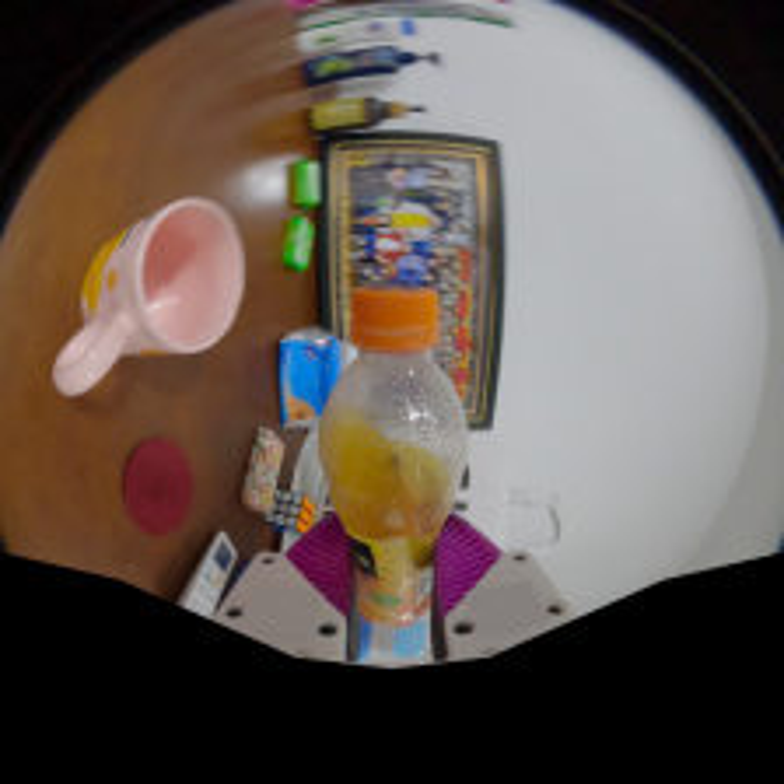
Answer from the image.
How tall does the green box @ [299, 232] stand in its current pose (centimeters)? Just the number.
3
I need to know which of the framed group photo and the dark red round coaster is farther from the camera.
framed group photo
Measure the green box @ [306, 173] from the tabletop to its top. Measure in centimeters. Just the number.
3
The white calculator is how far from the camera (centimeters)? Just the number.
30
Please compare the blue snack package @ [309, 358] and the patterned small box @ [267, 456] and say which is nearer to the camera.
patterned small box
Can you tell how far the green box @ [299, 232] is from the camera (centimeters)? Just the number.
48
